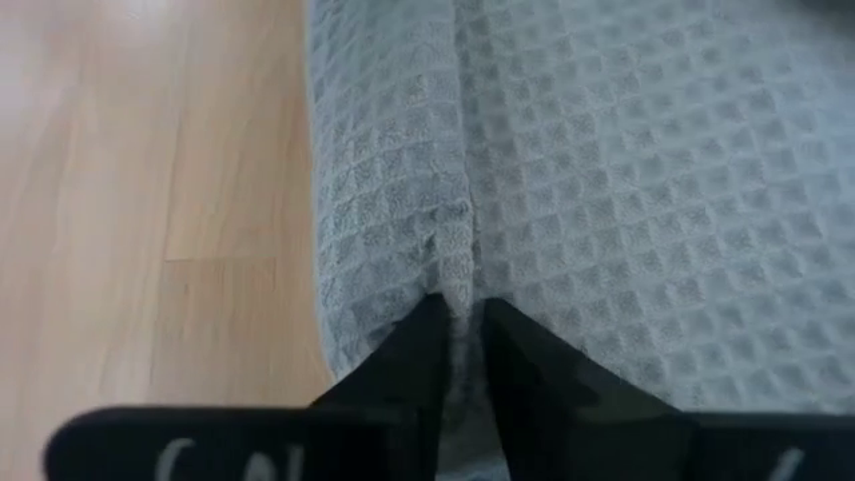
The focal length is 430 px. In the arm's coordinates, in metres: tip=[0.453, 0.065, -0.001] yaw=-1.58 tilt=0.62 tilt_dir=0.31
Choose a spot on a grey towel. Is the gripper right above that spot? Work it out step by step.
Grey towel: pixel (452, 273)
Spot straight below the gripper: (471, 316)
Gap right in the picture ≈ -0.002 m
Gap up in the picture ≈ 0.009 m
Picture right, in the arm's axes = (cos(yaw), sin(yaw)) = (cos(-1.58), sin(-1.58)) = (-0.009, -1.000)
Picture up, in the arm's axes = (-sin(yaw), cos(yaw)) = (1.000, -0.009)
Move = gap right × picture right + gap up × picture up = -0.002 × (-0.009, -1.000) + 0.009 × (1.000, -0.009) = (0.009, 0.002) m
Target = tip + move = (0.453, 0.065) + (0.009, 0.002) = (0.462, 0.067) m
Length of the move = √(0.009² + 0.002²) = 0.009 m
Lined up (within 0.02 m)? 0.009 < 0.02, so yes
